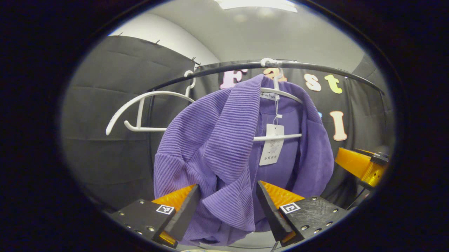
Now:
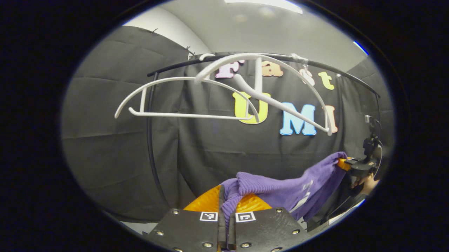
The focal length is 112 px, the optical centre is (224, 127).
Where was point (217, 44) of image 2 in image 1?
[224, 53]
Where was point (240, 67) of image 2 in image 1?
[243, 76]
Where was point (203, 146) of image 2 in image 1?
hidden
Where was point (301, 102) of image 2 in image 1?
hidden
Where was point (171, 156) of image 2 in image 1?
hidden
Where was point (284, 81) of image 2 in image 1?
hidden
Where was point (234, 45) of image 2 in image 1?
[240, 54]
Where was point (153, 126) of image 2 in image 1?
[161, 133]
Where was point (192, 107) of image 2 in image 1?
hidden
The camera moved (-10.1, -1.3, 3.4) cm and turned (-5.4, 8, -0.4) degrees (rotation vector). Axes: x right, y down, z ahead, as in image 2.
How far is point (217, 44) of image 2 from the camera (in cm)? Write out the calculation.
In image 1: (224, 53)
Lens distortion: too large to triangulate
Depth ≈ 172.3 cm
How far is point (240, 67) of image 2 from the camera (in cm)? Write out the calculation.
In image 1: (243, 76)
Lens distortion: too large to triangulate
Depth ≈ 86.2 cm
